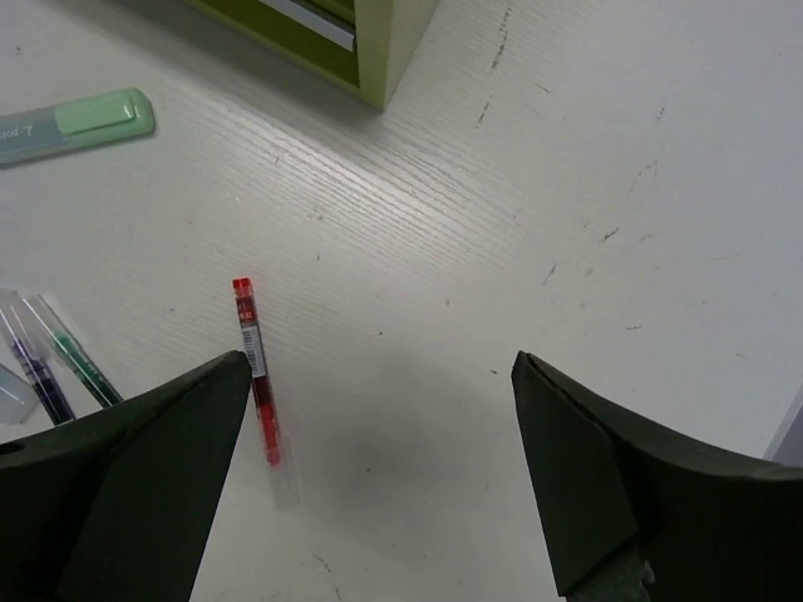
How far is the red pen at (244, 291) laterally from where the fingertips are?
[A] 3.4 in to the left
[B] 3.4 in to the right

[A]

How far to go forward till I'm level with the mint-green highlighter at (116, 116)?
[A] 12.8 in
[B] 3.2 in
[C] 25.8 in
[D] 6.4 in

[D]

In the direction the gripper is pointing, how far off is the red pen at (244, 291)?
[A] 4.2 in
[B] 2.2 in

[A]

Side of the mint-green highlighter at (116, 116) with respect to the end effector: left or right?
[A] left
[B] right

[A]

